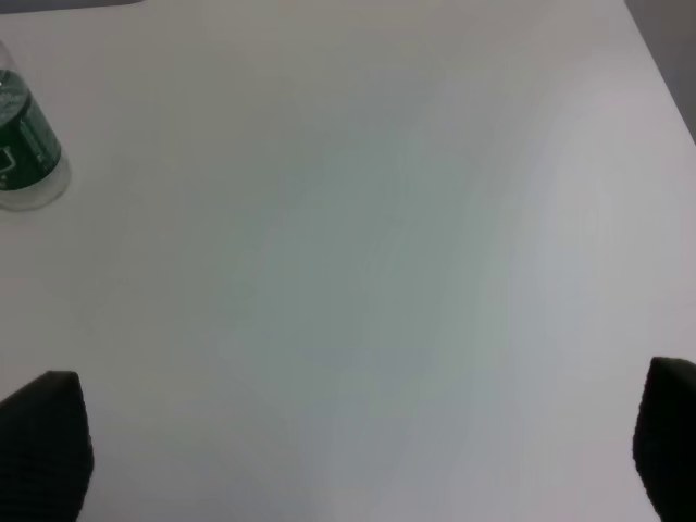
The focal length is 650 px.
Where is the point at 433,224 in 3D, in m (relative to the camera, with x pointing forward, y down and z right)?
(0.386, -0.024, 0.052)

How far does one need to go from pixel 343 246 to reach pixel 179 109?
159 millimetres

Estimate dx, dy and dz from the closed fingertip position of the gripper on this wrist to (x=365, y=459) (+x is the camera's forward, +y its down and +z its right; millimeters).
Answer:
(183, 59, 5)

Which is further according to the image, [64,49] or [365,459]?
[64,49]

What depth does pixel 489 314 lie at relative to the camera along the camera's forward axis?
349 millimetres

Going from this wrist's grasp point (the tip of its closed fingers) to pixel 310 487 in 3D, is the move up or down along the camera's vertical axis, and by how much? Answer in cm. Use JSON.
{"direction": "down", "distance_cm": 6.9}

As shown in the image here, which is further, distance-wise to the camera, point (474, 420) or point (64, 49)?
point (64, 49)

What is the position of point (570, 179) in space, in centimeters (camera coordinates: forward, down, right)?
(40.7, -5.3, 13.9)

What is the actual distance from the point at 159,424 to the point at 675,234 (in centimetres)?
30.2

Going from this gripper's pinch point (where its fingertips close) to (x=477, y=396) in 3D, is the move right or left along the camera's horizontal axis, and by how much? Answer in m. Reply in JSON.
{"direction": "right", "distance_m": 0.060}

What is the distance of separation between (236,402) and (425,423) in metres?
0.092

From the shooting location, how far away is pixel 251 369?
32.9cm

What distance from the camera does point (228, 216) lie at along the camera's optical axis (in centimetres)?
38.8

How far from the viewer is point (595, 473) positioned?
0.300m

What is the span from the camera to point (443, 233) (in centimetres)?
38.2

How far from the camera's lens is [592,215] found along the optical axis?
390mm

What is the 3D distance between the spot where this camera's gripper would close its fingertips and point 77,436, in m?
0.052

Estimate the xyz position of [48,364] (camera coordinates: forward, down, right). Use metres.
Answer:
(0.330, 0.050, -0.148)

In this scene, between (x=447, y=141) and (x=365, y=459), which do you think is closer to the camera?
(x=365, y=459)

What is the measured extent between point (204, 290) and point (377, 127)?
6.42 inches

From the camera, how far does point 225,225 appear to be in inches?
15.10

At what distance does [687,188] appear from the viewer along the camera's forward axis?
0.403 metres

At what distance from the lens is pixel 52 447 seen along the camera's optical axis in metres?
0.106

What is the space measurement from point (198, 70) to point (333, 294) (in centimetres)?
21.4

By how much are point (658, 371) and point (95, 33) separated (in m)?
0.487
